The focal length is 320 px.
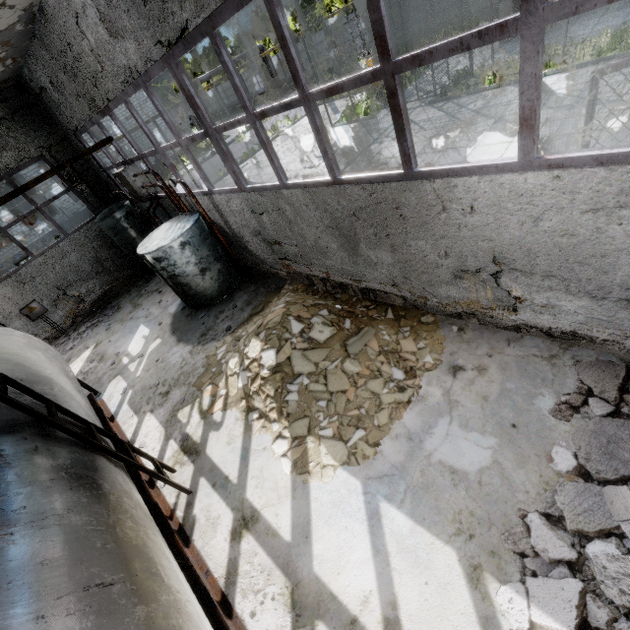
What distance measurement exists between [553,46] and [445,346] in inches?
547

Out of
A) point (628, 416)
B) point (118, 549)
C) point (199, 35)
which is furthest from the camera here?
point (199, 35)

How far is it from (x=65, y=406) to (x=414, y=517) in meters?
4.99

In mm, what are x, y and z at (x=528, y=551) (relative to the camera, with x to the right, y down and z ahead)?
(2171, 2412, 3209)

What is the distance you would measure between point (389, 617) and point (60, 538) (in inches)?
126

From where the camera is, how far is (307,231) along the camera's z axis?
6387mm

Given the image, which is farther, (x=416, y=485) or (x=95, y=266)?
(x=95, y=266)

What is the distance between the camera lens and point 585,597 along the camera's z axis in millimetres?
2865

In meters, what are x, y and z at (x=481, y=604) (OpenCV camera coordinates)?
(1.64, 2.84, 3.09)

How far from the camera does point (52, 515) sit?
101 inches

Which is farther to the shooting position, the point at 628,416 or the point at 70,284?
the point at 70,284

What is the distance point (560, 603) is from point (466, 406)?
208 cm

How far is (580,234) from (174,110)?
3043 inches

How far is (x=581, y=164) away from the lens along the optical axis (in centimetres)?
296

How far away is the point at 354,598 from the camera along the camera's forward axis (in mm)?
3494

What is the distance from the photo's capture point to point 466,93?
43.7 ft

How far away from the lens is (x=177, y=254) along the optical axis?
8.23 meters

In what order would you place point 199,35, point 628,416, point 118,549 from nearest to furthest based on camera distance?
point 118,549 → point 628,416 → point 199,35

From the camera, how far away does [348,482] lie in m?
4.36

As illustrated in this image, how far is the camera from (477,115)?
11461 millimetres

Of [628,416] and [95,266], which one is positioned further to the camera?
[95,266]

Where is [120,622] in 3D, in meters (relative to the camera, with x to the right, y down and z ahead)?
(-1.24, 1.97, 2.02)

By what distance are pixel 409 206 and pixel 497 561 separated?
4.28 m
